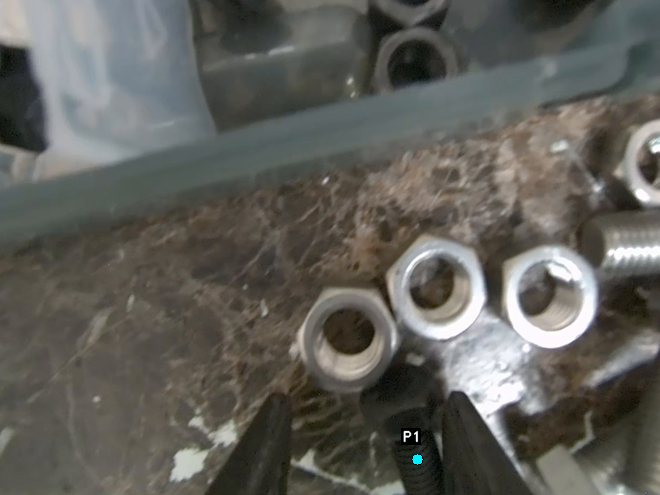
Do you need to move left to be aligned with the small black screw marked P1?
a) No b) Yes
a)
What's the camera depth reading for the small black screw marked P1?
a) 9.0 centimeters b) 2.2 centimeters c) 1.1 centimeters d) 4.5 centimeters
a)
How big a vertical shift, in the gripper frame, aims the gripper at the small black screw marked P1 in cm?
down 0.5 centimeters
